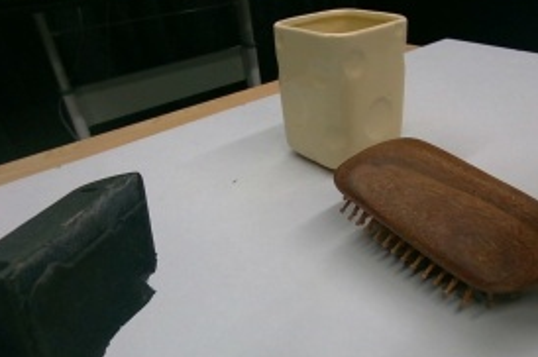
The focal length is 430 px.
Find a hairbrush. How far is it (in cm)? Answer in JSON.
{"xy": [476, 236], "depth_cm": 21.0}
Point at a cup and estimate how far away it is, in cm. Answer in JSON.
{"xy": [340, 46], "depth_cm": 28.5}
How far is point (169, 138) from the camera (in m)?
0.428
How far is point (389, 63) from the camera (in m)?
0.318
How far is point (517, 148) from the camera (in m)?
0.375
